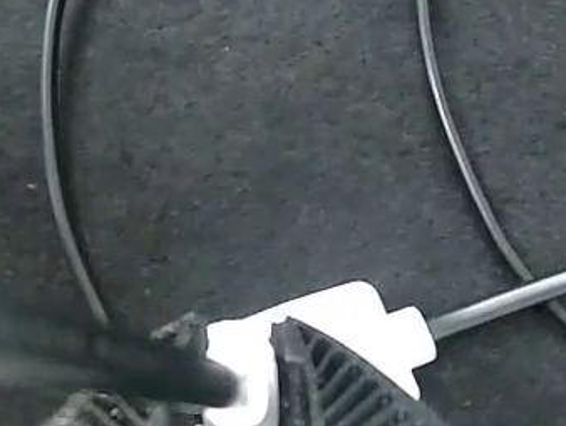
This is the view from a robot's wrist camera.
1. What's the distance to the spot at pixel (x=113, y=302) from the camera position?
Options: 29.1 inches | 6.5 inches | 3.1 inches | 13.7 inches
6.5 inches
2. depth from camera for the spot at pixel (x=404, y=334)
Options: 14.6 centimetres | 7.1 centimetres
14.6 centimetres
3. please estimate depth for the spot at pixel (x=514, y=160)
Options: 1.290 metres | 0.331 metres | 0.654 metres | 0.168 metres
0.168 metres
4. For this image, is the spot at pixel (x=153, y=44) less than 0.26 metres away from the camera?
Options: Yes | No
Yes
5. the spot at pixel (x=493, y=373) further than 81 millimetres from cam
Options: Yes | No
Yes
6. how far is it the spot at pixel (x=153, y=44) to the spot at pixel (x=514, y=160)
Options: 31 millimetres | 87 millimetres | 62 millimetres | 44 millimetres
87 millimetres
